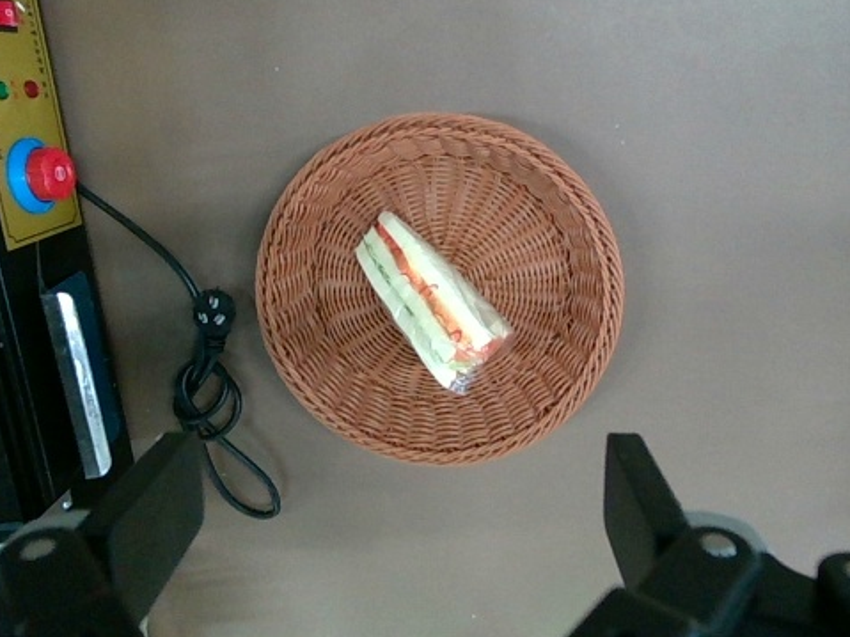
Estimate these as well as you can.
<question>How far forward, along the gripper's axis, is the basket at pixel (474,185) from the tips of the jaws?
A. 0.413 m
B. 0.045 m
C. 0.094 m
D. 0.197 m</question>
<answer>A.</answer>
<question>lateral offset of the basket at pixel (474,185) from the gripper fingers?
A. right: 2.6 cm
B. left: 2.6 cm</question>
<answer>A.</answer>
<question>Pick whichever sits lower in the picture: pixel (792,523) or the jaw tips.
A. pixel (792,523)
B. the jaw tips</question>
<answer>A.</answer>
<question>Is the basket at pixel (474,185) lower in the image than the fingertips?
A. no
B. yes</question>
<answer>A.</answer>
